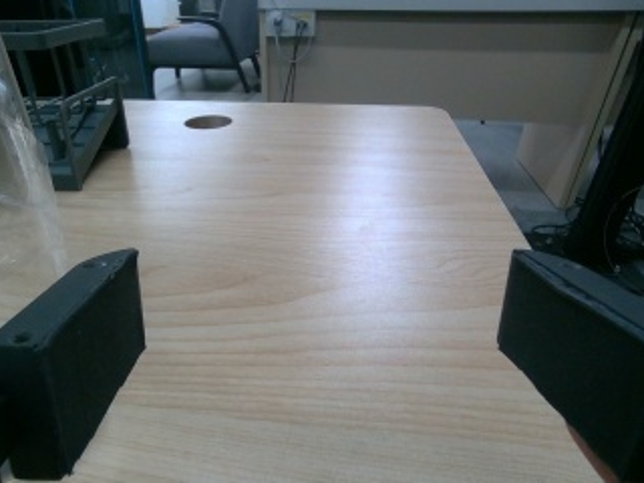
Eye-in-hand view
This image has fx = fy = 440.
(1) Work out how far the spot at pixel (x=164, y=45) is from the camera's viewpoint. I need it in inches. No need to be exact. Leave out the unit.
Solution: 109
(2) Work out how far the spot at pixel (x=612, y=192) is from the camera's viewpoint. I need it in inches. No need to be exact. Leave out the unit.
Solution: 49
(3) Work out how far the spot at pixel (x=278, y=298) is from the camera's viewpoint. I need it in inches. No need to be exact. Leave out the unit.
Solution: 8
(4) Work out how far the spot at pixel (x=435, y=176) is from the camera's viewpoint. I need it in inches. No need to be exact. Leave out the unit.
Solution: 13
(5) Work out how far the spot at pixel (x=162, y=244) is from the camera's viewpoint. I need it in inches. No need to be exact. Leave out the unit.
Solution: 10
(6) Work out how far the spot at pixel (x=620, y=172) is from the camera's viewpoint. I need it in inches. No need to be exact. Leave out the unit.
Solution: 48
